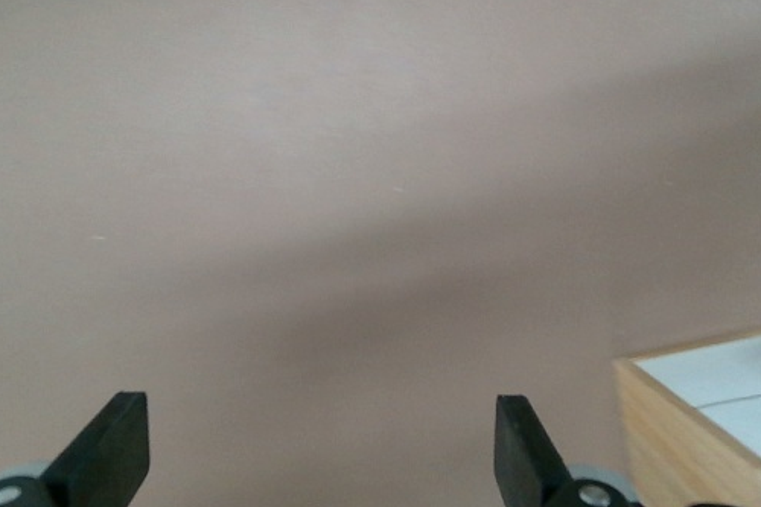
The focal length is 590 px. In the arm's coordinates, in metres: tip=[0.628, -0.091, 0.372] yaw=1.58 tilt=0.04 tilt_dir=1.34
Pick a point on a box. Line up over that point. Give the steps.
Box: at (690, 443)
Where the gripper would land: (333, 212)
Gap right in the image ≈ 0.271 m
Gap up in the image ≈ -0.172 m
Image right, in the arm's axes = (cos(yaw), sin(yaw)) = (cos(1.58), sin(1.58)) = (-0.009, 1.000)
Image up, in the arm's axes = (-sin(yaw), cos(yaw)) = (-1.000, -0.009)
Move = gap right * image right + gap up * image up = 0.271 * (-0.009, 1.000) + (-0.172) * (-1.000, -0.009) = (0.170, 0.273) m
New position = tip + move = (0.628, -0.091) + (0.170, 0.273) = (0.798, 0.182) m
Distance to move = sqrt(0.170^2 + 0.273^2) = 0.322 m
Lined up before moving (within 0.02 m)? 0.322 >= 0.02, so no
